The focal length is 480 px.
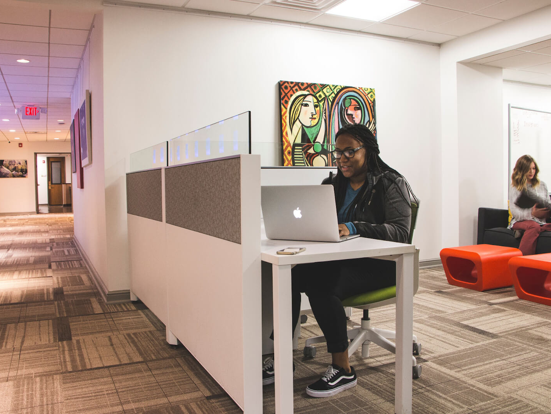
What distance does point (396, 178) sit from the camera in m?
2.18

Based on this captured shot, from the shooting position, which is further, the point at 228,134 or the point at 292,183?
the point at 292,183

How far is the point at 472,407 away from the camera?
6.25 ft

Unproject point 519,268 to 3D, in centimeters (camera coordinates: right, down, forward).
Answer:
(189, 47, 371)

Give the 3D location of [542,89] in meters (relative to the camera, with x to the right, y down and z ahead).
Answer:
(3.92, -1.71, 7.03)

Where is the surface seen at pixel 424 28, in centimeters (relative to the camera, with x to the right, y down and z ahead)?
(143, -171, 458)

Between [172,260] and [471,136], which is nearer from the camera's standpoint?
[172,260]

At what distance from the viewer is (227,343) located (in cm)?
183

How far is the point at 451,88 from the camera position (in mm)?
5060

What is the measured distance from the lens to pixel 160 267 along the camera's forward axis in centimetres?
278

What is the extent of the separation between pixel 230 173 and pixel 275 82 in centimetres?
280

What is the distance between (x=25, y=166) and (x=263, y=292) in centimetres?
1468

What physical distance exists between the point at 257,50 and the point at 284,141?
2.71ft

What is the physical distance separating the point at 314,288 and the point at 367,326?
1.97ft

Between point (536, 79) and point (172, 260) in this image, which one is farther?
point (536, 79)

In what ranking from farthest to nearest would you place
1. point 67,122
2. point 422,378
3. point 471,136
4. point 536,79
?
point 67,122 → point 536,79 → point 471,136 → point 422,378

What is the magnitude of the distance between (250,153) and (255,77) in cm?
264

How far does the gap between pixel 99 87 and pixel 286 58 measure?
5.42 ft

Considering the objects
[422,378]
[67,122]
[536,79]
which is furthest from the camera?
[67,122]

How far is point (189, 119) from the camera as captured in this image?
13.1 ft

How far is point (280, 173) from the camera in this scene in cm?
308

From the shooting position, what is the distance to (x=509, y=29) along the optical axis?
175 inches

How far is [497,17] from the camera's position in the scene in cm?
433
